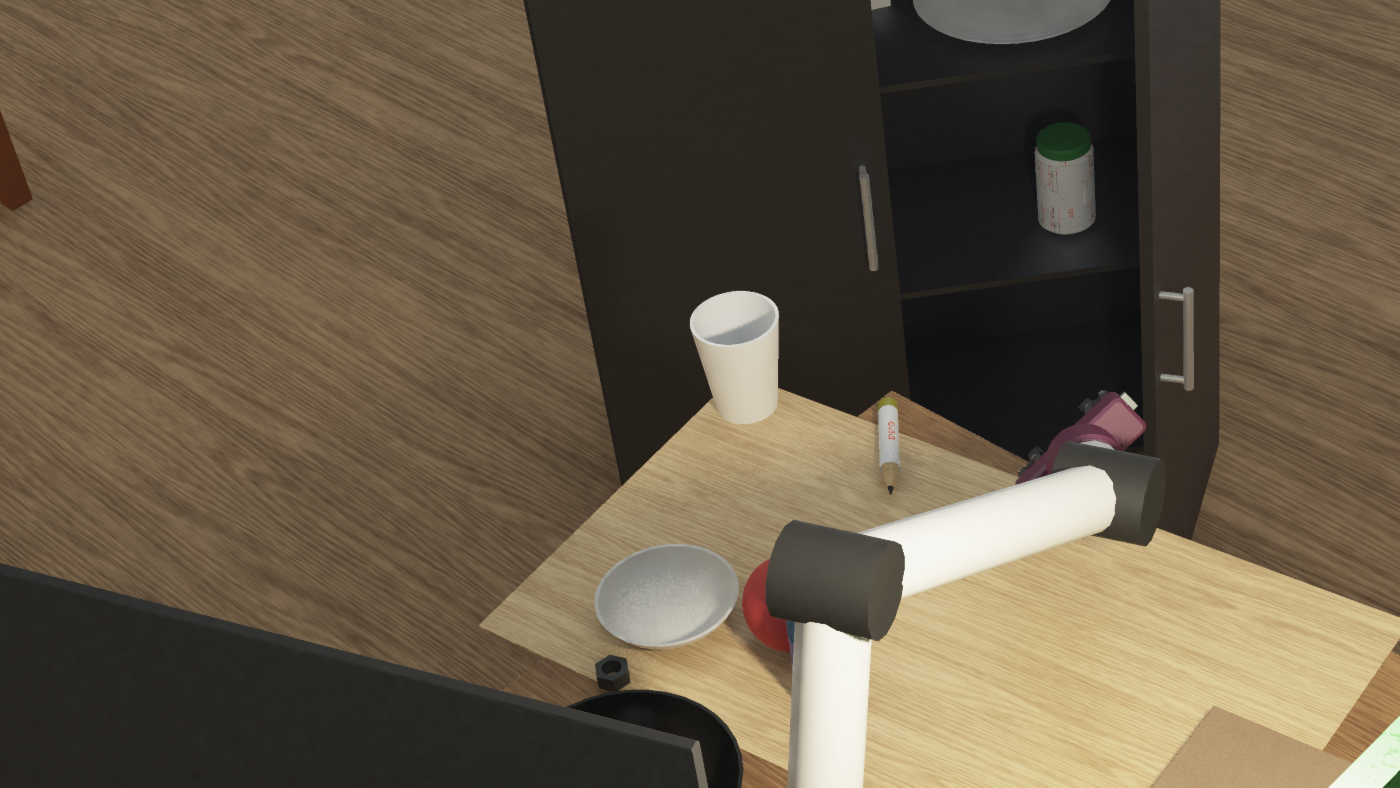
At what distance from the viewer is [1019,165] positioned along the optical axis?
318.1 centimetres

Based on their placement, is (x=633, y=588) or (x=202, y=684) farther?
(x=633, y=588)

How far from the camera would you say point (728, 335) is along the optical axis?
222.7 centimetres

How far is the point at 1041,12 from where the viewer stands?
288.9 cm

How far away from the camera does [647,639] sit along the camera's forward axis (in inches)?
79.53

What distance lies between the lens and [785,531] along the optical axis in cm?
158.6

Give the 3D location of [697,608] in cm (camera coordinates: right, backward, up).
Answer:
(-0.2, -204.1, -17.6)

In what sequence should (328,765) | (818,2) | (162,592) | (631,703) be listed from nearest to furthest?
1. (328,765)
2. (631,703)
3. (818,2)
4. (162,592)

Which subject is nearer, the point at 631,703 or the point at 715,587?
the point at 631,703

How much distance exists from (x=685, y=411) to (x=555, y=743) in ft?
6.008

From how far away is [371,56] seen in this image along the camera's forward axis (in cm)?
419.6

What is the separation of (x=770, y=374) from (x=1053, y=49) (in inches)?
32.23

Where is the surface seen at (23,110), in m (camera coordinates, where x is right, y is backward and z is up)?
(-1.144, -4.209, 0.479)

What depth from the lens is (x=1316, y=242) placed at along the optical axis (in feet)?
11.402

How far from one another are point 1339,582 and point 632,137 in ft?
3.268

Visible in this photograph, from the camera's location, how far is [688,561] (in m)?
2.067

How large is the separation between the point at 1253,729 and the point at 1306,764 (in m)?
0.049

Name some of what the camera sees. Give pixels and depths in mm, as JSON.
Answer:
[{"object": "marker", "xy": [889, 440], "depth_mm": 2150}, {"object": "bowl", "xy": [666, 596], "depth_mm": 2057}]
